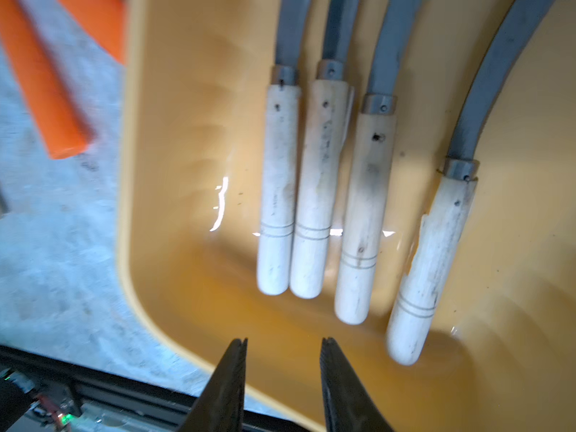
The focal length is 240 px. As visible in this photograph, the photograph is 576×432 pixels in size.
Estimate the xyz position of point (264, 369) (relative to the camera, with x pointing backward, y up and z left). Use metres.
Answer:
(-0.165, -0.097, 0.016)

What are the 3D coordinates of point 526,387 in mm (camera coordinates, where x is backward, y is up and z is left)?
(-146, -92, -137)

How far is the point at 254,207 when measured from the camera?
0.595ft

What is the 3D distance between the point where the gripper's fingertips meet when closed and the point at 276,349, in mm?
92

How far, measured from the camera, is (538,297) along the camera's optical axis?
6.06 inches

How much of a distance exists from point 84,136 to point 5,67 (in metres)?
0.081

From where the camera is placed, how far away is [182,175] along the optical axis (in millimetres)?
142

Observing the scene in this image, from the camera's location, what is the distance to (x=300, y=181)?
148 mm

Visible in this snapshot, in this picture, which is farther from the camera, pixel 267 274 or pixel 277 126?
pixel 267 274

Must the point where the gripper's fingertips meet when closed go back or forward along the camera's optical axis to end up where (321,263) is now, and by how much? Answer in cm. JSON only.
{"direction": "forward", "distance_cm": 6.6}

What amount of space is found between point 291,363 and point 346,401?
12.2 cm

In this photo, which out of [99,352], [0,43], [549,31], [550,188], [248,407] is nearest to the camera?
[549,31]

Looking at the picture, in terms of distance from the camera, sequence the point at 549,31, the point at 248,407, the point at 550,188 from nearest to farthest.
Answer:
the point at 549,31
the point at 550,188
the point at 248,407

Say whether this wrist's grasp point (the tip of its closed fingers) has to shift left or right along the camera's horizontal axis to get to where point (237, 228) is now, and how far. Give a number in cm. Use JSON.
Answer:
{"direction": "left", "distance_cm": 3.7}

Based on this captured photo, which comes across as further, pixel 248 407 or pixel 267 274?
pixel 248 407

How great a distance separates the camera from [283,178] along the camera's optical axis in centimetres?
14.6

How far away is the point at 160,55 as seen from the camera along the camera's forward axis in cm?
9.6

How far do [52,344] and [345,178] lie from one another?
0.435 metres

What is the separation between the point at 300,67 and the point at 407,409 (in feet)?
0.734

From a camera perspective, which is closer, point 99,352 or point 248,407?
point 248,407

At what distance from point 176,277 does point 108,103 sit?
5.31 inches

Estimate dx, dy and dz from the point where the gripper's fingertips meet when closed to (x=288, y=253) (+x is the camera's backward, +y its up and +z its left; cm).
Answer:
(-6.9, 2.6, -0.4)

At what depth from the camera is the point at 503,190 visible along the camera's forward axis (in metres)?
0.145

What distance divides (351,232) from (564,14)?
0.440ft

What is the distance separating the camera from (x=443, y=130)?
14.0cm

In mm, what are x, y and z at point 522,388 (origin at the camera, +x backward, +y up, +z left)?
(-148, -94, -136)

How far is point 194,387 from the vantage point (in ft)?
0.940
